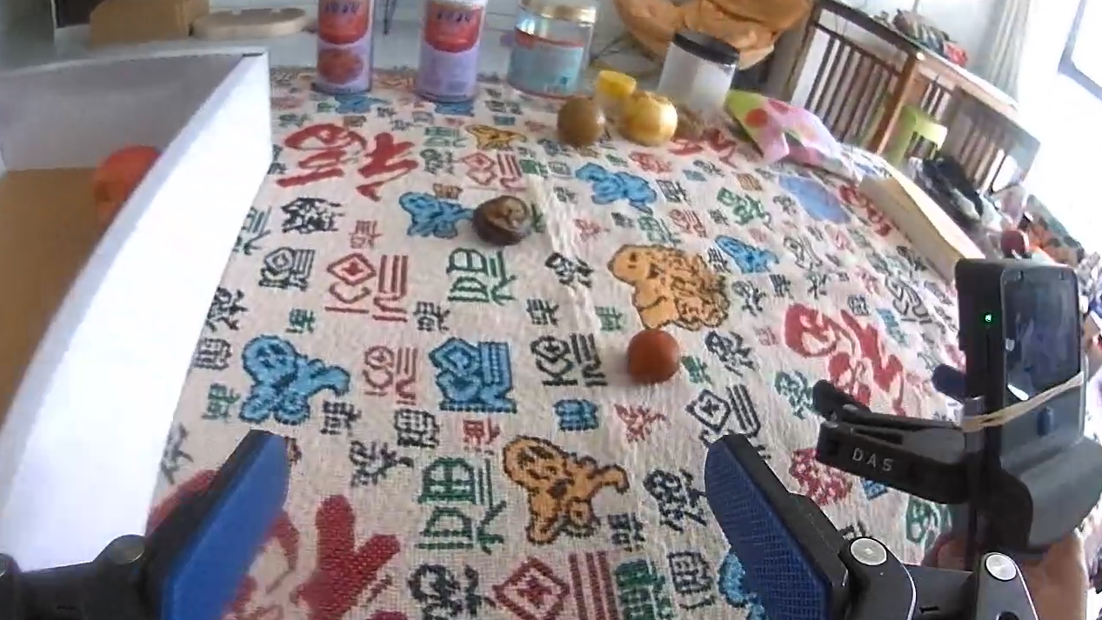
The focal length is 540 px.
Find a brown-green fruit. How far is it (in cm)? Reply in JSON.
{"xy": [580, 120], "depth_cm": 49.6}
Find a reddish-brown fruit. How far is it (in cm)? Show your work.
Location: (652, 356)
Edge pixels: (653, 329), (653, 384)
Size in the image = 384 − 329 = 55 px
Physical size ≈ 3.1 cm
Depth = focal length × physical size / size in the image = 540 × 3.1 / 55 = 30.4 cm
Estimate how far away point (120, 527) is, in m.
0.17
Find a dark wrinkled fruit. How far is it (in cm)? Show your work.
Location: (506, 219)
Edge pixels: (475, 231), (532, 210)
Size in the image = √((532 − 475)² + (231 − 210)²) = 61 px
Physical size ≈ 4.3 cm
Depth = focal length × physical size / size in the image = 540 × 4.3 / 61 = 38.1 cm
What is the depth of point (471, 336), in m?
0.31
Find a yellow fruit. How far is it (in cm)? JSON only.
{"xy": [650, 116], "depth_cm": 52.7}
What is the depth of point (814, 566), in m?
0.07
